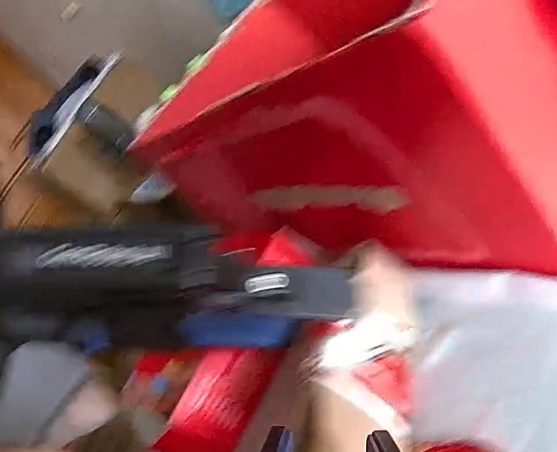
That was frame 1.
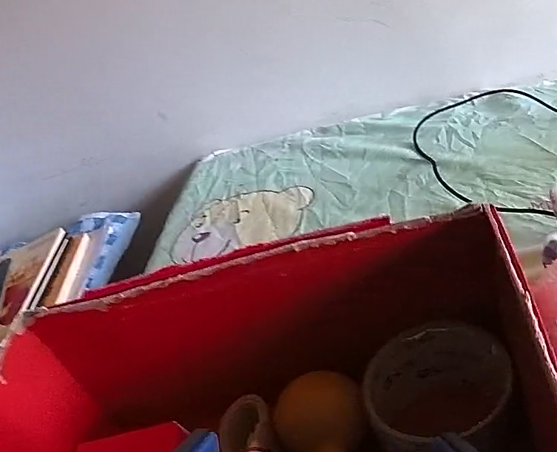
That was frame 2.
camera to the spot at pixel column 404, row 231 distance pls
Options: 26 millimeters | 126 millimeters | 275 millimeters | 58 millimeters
275 millimeters

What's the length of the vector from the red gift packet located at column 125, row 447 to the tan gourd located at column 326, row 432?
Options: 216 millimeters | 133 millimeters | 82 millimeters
133 millimeters

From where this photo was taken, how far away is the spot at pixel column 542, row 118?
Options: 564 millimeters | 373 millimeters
564 millimeters

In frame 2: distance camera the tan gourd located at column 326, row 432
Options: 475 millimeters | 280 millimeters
280 millimeters

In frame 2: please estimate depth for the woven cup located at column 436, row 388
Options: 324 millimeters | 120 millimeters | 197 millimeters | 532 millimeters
324 millimeters

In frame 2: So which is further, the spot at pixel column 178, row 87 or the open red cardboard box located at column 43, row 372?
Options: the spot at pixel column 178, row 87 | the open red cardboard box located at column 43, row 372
the spot at pixel column 178, row 87

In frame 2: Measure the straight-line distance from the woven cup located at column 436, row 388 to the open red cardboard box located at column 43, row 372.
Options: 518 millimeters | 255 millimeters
255 millimeters

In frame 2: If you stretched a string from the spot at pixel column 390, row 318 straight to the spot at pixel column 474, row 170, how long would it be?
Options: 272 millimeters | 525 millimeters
272 millimeters

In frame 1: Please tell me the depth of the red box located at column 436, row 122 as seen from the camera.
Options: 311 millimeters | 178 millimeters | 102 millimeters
178 millimeters

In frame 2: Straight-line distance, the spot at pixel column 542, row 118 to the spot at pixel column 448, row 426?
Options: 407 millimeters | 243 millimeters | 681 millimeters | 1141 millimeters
407 millimeters

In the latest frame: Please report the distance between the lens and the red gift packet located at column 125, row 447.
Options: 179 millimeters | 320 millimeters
320 millimeters

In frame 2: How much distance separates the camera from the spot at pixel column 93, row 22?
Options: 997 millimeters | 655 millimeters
655 millimeters

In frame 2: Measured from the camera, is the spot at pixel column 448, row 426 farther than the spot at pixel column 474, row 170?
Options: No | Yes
No

